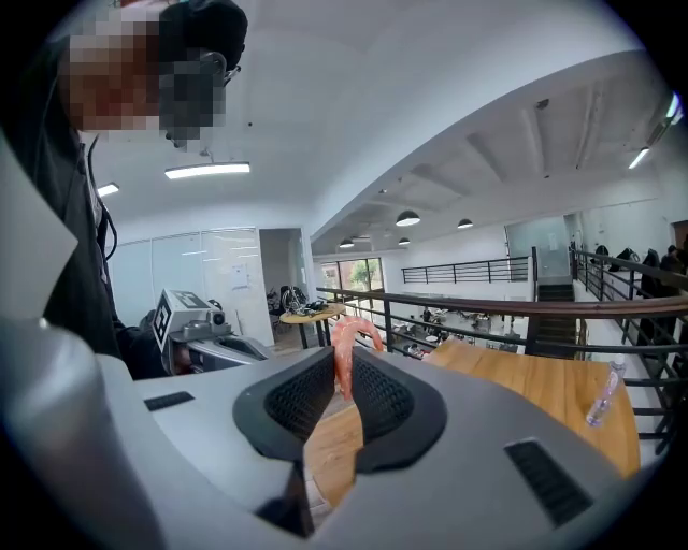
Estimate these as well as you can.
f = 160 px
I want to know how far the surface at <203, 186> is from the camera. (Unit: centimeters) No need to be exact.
~190 centimeters
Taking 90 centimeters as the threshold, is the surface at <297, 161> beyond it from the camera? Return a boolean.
True
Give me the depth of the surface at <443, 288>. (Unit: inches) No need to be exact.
~175 inches
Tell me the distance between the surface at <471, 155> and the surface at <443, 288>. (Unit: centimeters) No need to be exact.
~361 centimeters
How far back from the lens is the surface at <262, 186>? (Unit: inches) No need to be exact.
~91 inches
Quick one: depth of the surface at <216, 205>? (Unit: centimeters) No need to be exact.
~202 centimeters
